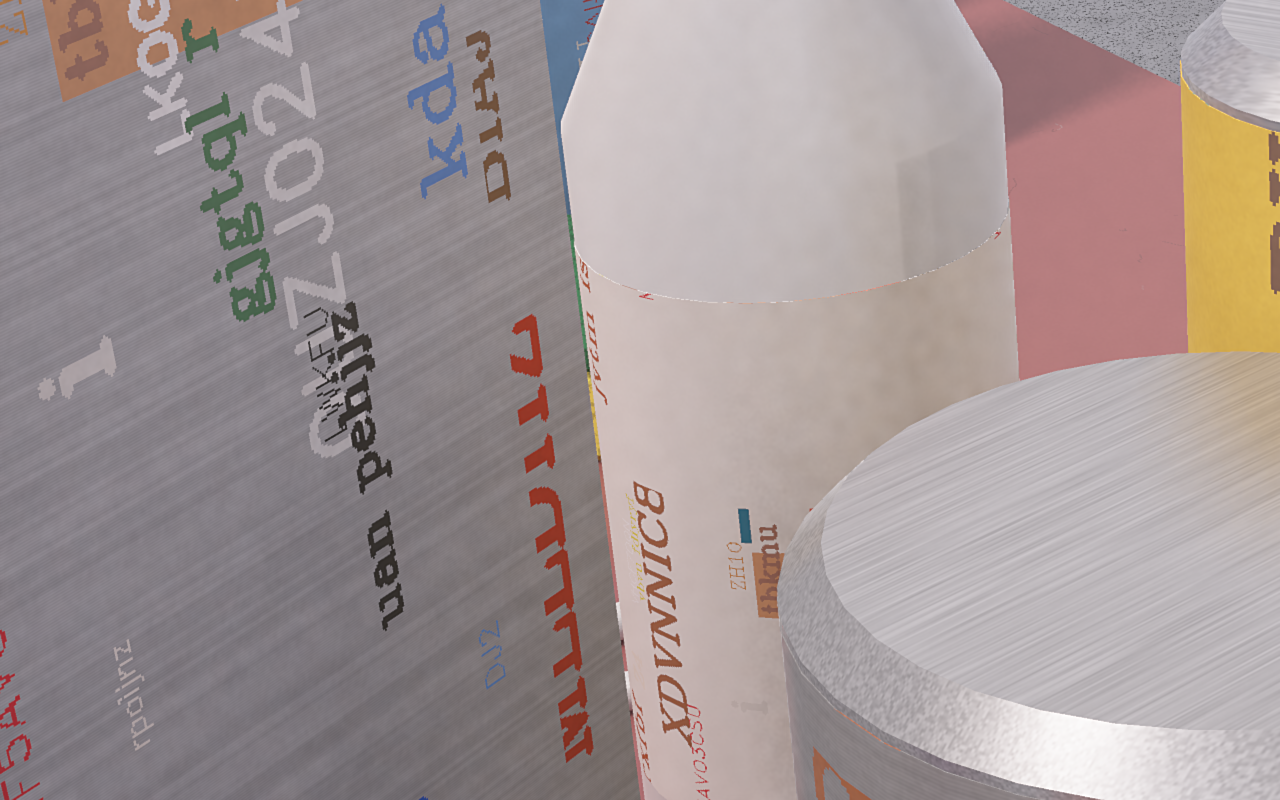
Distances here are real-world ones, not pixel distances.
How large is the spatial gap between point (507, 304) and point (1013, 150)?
14.79 inches

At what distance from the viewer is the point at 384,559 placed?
0.261 metres

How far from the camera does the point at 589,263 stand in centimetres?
34.8

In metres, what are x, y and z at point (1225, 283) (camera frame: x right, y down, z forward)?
(0.056, -0.011, 0.272)

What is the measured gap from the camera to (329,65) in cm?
24.4

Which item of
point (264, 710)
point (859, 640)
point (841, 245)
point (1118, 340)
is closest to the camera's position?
point (859, 640)

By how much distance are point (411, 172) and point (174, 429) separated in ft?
0.113

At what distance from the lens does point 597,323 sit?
351mm

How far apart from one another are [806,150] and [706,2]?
21 millimetres

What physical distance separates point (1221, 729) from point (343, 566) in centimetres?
8.8

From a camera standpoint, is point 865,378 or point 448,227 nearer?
point 448,227

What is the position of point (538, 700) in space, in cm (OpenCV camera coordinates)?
(-1.0, 3.0, 28.4)

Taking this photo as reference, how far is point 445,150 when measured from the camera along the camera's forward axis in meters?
0.258

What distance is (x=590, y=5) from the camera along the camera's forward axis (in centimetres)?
56.1

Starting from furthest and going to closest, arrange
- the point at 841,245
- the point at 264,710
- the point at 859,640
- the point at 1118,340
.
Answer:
the point at 1118,340, the point at 841,245, the point at 264,710, the point at 859,640

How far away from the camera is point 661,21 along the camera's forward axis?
1.087ft

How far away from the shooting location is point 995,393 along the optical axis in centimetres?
25.9

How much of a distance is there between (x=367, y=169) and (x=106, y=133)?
0.031m

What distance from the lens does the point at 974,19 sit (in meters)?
0.718

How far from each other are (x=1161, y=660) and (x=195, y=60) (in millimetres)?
91

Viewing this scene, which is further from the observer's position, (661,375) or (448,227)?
(661,375)

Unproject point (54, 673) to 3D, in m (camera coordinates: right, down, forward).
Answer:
(-0.048, 0.022, 0.231)
